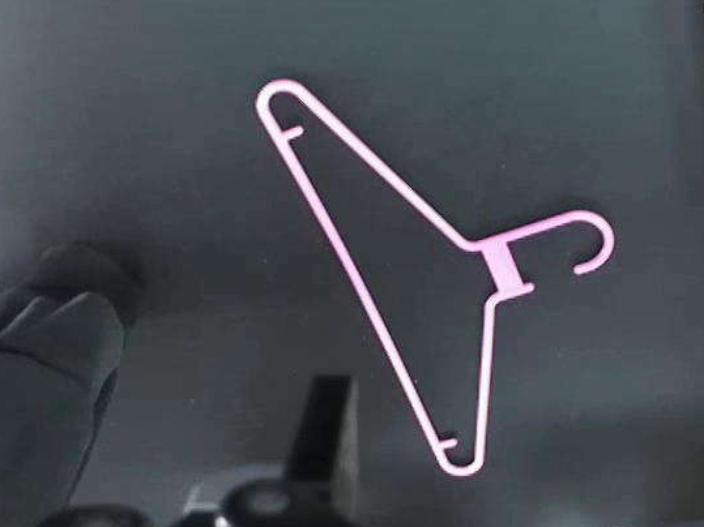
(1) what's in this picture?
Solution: a pink clothes hanger lies on a dark, plain surface, with part of a dark gripper at the bottom and something dark and fabric-like on the left.
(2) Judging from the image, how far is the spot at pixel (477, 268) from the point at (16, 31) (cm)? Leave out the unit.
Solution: 36.1
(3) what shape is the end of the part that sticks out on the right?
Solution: a curved hook
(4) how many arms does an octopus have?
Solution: an octopus has eight arms.
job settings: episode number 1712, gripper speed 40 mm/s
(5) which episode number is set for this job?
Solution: 1712
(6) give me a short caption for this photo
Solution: a pink hanger resting on a dark surface.
